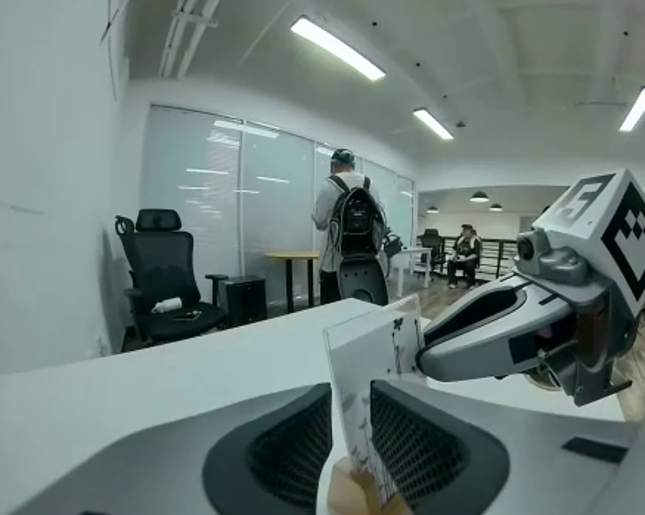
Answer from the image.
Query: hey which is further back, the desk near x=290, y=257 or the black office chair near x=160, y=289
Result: desk
